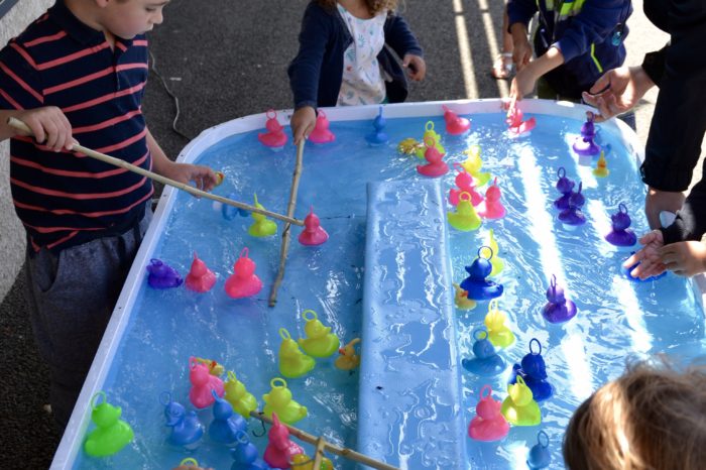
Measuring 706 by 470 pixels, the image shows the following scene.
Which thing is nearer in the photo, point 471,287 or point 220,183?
point 471,287

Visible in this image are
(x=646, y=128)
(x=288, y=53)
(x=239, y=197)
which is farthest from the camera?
(x=288, y=53)

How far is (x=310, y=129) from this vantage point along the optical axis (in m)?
1.58

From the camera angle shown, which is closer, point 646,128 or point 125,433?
point 125,433

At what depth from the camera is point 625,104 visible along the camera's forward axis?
60.7 inches

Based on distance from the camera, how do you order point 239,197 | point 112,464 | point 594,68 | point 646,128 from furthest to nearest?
point 646,128
point 594,68
point 239,197
point 112,464

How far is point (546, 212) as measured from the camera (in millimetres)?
1420

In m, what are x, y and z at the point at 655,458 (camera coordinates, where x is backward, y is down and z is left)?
(-0.60, 0.17, -0.24)

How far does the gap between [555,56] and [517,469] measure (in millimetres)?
1009

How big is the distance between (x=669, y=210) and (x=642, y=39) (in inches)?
71.5

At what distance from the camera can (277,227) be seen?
56.6 inches

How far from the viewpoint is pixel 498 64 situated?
276 cm

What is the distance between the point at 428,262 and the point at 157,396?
48 cm

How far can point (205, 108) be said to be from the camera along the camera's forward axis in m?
2.67

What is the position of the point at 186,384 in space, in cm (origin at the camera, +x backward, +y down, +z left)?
(-112, 22, 24)

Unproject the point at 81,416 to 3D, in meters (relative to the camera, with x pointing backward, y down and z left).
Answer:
(-1.03, 0.24, 0.37)

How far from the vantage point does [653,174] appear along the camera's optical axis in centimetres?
136

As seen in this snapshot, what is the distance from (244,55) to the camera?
118 inches

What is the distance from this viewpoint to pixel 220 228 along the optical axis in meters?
1.44

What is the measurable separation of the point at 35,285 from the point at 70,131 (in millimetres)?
348

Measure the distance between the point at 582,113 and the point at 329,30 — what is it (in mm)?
574

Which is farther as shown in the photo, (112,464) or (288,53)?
(288,53)

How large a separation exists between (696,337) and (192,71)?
7.28ft
